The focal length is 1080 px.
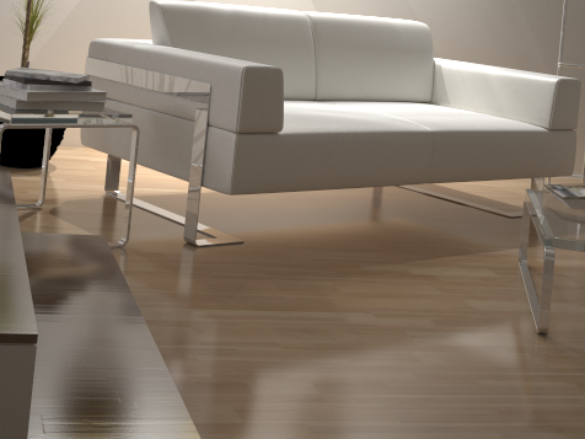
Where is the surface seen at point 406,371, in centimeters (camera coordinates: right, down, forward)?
(25, 32, 253)

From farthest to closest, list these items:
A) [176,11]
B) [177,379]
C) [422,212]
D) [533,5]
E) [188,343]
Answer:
[533,5]
[422,212]
[176,11]
[188,343]
[177,379]

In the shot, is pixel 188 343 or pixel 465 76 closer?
pixel 188 343

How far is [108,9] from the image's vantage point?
4.90m

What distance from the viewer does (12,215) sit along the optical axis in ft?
7.29

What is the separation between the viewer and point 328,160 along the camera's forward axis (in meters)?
3.51

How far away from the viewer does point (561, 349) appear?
2.83 metres

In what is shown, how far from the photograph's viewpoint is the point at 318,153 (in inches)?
137

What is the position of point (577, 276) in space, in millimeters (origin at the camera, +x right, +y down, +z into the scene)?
(905, 167, 3610)

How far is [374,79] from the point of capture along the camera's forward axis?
14.6 feet

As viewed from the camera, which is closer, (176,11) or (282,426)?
(282,426)

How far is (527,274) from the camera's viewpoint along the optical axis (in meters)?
3.51

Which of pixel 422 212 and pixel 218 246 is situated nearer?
pixel 218 246

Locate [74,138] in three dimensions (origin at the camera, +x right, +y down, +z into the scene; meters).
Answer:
(-1.01, -0.37, 4.99)

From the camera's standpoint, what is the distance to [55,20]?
191 inches

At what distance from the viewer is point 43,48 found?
4857mm

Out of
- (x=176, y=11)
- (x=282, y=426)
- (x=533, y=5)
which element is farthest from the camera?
(x=533, y=5)

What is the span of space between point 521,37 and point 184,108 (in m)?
2.66

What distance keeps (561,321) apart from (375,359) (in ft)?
2.37

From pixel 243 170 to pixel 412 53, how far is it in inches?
62.2

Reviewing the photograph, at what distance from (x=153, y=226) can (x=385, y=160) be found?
0.80m

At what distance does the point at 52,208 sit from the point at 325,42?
1281 mm

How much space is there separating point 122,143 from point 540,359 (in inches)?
63.7
